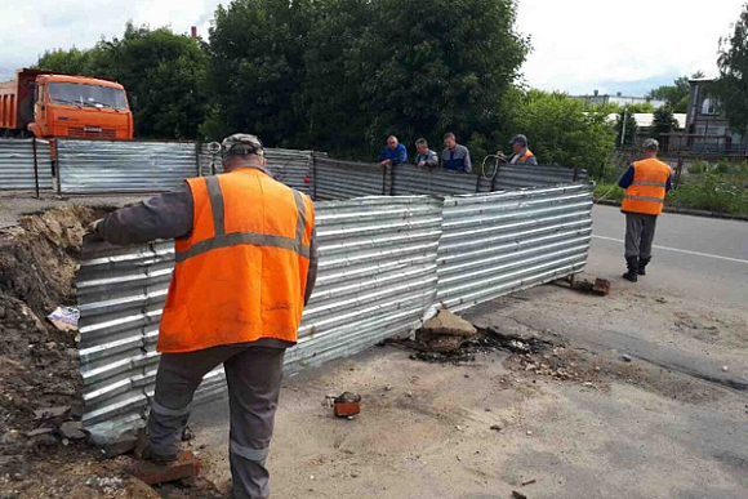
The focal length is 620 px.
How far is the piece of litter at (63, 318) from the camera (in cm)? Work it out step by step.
Edges: (47, 317), (80, 317)
Physical size ≈ 28.6 cm
Apparent size = 80 - 47 = 33 px
Distance = focal length × physical size / apparent size = 620 × 28.6 / 33 = 537.3 cm
